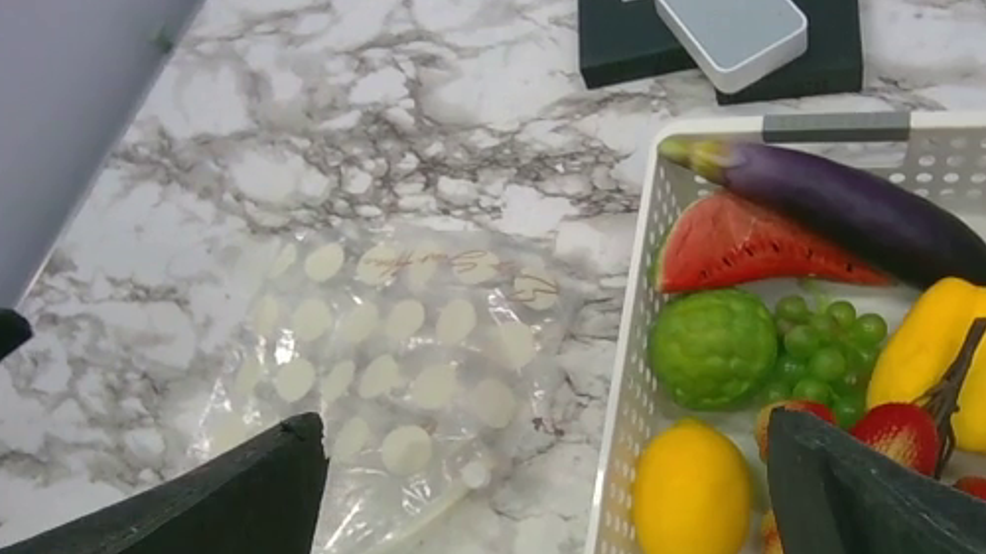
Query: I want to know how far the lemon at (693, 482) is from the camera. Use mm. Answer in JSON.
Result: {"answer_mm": 394}
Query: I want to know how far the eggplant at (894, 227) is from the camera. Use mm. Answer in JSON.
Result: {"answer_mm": 418}
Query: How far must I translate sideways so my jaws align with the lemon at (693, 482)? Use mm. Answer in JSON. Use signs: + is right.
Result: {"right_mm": 65}
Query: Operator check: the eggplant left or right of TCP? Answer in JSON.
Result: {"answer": "right"}
